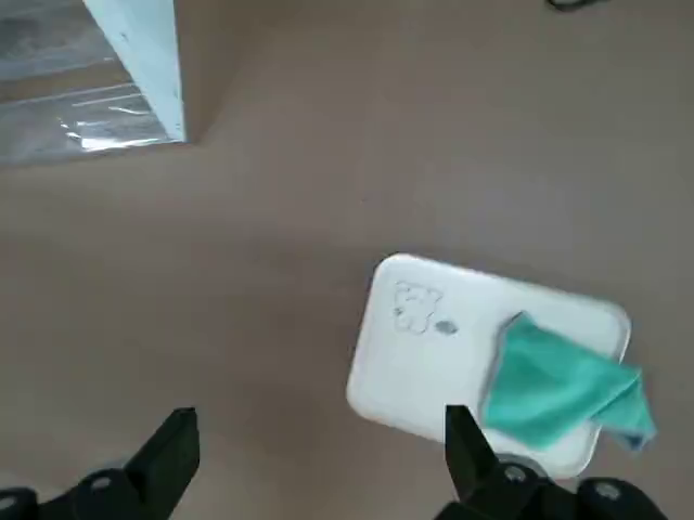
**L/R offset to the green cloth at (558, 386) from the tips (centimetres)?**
24.5 cm right

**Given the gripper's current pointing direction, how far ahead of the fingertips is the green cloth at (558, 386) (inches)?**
12.0 in

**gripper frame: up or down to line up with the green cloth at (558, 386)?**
down

